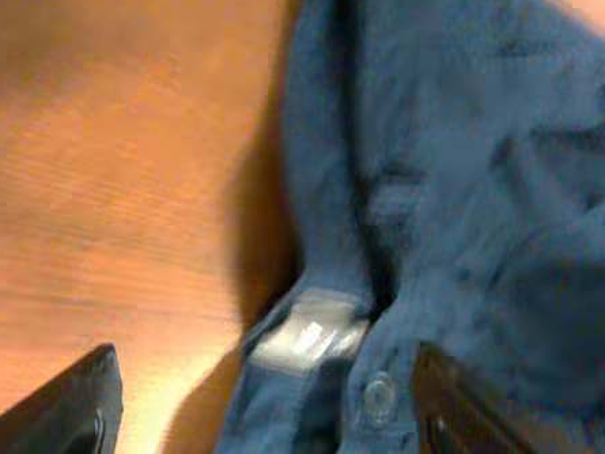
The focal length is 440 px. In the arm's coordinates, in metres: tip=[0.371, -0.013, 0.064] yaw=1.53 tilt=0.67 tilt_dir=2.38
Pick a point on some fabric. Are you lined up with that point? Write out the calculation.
Fabric: at (492, 142)
Where the gripper would land if it went straight down: (169, 305)
Offset right in the image: about 0.170 m
Offset up in the image: about 0.076 m
Image right, in the arm's axes = (cos(yaw), sin(yaw)) = (cos(1.53), sin(1.53)) = (0.041, 0.999)
Image up, in the arm's axes = (-sin(yaw), cos(yaw)) = (-0.999, 0.041)
Move = offset right * image right + offset up * image up = 0.170 * (0.041, 0.999) + 0.076 * (-0.999, 0.041) = (-0.069, 0.173) m
Target = tip + move = (0.371, -0.013) + (-0.069, 0.173) = (0.302, 0.160) m
Distance to move = sqrt((-0.069)^2 + 0.173^2) = 0.186 m
Lined up (within 0.02 m)? 0.186 >= 0.02, so no
